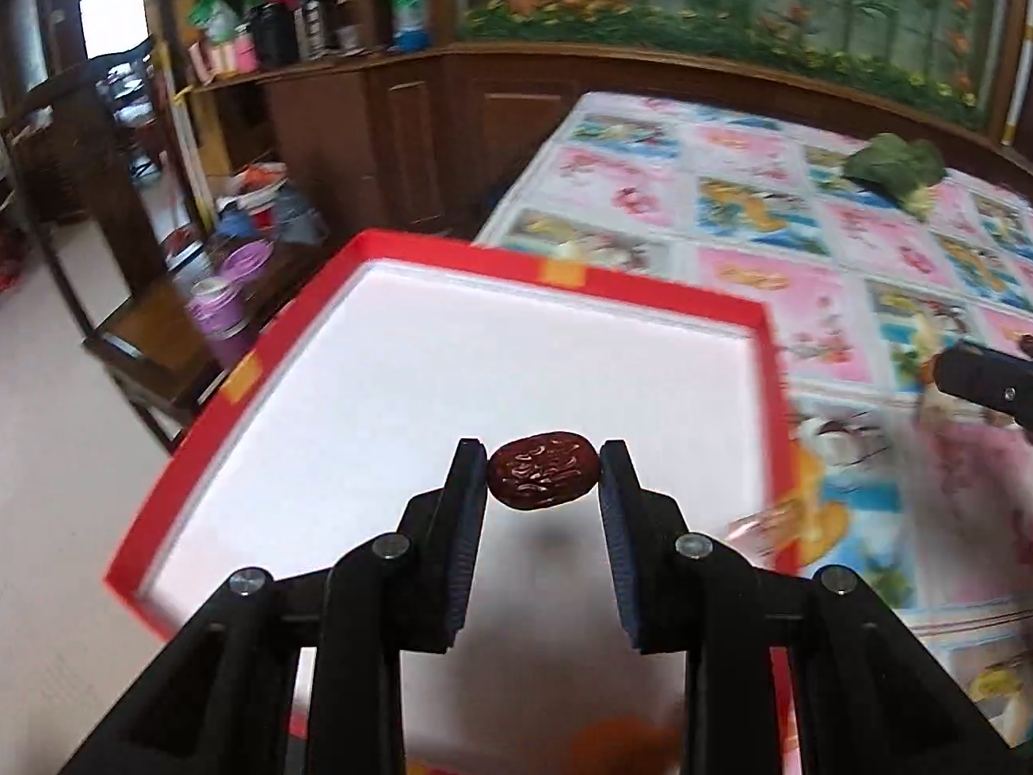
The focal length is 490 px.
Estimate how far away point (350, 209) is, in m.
1.55
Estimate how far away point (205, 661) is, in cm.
4.7
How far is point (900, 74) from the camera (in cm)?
103.0
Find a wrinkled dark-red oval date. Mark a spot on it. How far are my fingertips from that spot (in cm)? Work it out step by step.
Where the fingertips would meet: pixel (541, 453), depth ≈ 13.1 cm
Wrinkled dark-red oval date: pixel (536, 471), depth ≈ 11.4 cm
Forward = object depth − fingertip depth = 11.4 − 13.1 = -1.7 cm
Right of the fingertips ≈ -0.1 cm
Down from the fingertips ≈ 0.0 cm
Total distance = √(forward² + right² + down²) = √((-1.7)² + (-0.1)² + 0.0²) = 1.7 cm
